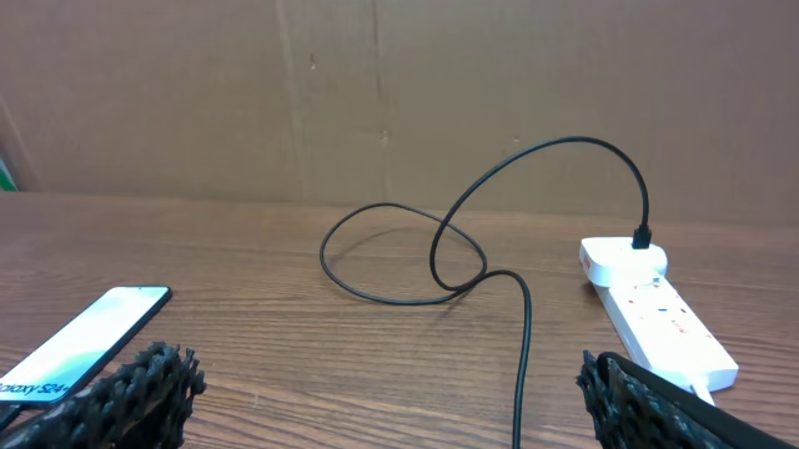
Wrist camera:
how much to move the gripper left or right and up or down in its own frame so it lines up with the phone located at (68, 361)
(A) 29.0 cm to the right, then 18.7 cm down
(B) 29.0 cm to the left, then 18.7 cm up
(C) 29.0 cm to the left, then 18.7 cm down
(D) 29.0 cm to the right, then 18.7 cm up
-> (C) 29.0 cm to the left, then 18.7 cm down
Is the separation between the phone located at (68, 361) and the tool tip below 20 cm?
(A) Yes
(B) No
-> (B) No
